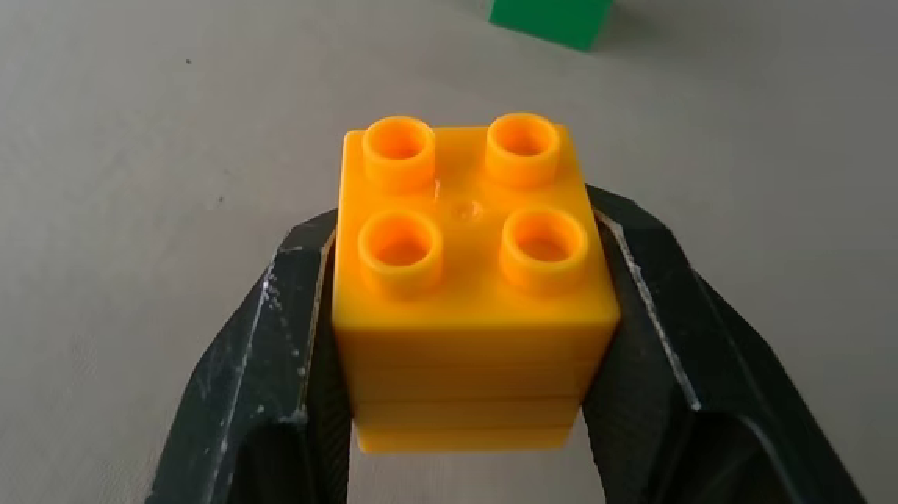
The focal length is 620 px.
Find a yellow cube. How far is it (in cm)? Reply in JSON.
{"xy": [468, 277], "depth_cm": 7.0}
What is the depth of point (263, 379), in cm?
6.0
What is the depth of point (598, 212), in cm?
8.0
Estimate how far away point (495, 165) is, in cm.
7.8
